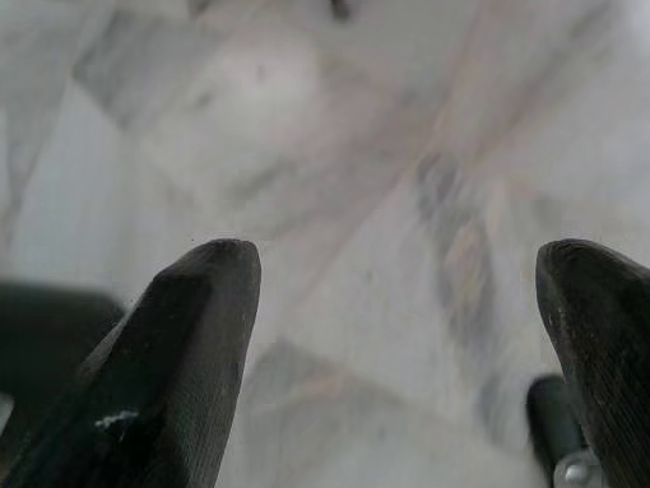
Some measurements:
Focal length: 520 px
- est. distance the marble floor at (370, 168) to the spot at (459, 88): 0.169 metres
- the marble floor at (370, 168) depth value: 0.739 metres
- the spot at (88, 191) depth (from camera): 0.904 metres
